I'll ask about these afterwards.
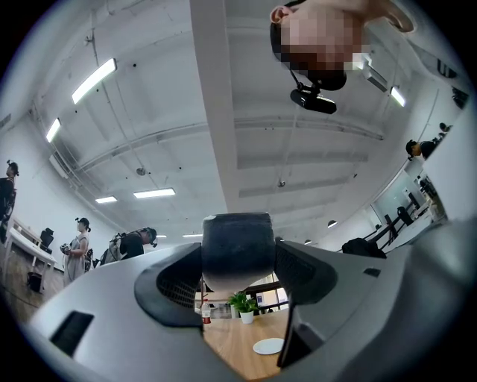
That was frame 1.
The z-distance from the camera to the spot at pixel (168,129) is 1.99 meters.
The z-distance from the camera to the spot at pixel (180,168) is 3.07 meters.
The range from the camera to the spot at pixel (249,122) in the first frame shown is 2.09 meters.
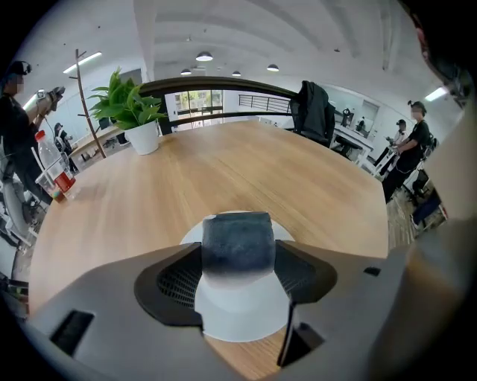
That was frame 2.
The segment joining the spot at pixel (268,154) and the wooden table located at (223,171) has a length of 0.16 meters.
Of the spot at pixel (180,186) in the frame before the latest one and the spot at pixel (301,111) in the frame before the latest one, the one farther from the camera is the spot at pixel (180,186) in the frame before the latest one.
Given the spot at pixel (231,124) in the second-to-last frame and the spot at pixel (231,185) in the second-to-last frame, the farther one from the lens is the spot at pixel (231,185) in the second-to-last frame.
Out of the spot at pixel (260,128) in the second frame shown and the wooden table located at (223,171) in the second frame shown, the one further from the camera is the spot at pixel (260,128) in the second frame shown.
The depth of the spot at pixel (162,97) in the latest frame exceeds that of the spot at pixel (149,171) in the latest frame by 0.17 meters.
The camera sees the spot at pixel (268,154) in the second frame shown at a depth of 0.33 meters.
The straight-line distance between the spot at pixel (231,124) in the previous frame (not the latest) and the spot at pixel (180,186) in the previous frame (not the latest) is 3.39 meters.
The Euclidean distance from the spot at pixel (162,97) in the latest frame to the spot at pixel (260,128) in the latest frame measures 0.55 meters.
